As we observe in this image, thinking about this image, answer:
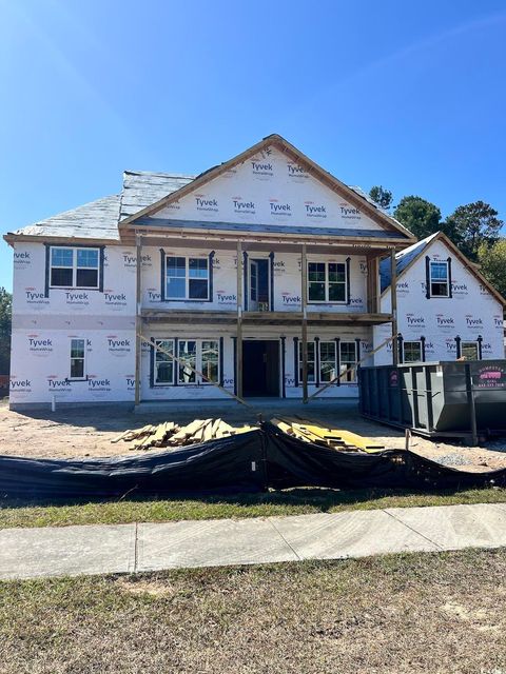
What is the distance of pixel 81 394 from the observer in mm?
18625

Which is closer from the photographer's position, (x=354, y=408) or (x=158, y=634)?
(x=158, y=634)

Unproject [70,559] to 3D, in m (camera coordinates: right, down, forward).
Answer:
(-1.68, 2.05, 4.58)

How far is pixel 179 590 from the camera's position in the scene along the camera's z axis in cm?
399

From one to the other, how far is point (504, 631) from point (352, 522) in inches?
90.6

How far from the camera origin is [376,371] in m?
14.2

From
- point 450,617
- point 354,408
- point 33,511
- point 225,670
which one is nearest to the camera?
point 225,670

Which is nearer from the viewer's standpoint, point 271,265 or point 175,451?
point 175,451

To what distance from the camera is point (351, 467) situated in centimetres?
690

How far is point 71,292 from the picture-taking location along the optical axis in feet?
61.2

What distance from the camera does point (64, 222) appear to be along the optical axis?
766 inches

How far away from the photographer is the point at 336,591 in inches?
157

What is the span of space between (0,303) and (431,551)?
39.5 m

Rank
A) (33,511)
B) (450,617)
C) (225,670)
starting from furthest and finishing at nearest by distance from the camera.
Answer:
(33,511) > (450,617) > (225,670)

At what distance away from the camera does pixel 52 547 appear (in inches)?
192

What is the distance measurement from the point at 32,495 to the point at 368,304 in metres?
16.7

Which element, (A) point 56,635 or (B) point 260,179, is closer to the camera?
(A) point 56,635

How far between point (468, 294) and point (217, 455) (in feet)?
62.2

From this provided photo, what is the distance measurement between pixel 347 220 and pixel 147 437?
12659mm

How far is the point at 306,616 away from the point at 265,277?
56.8ft

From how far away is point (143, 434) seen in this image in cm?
1135

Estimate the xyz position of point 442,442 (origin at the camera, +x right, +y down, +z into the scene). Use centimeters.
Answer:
(418, 234, 1099)

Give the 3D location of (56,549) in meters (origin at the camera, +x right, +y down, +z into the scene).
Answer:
(-1.91, 2.06, 4.83)
